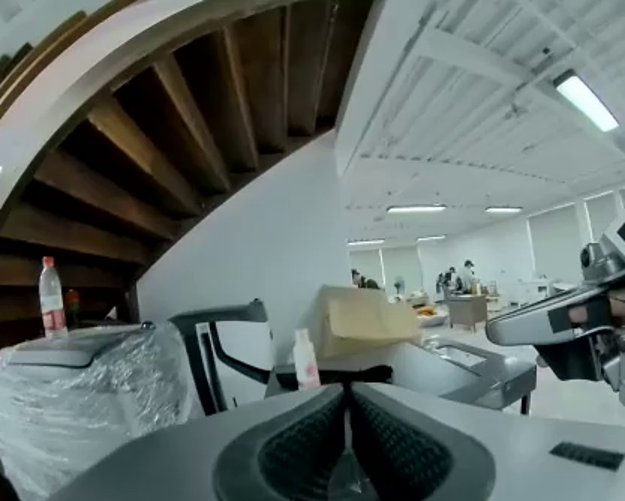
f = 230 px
<question>please estimate depth for the machine at [457, 371]</question>
<answer>0.51 m</answer>
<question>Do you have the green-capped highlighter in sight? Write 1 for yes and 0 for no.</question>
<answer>0</answer>
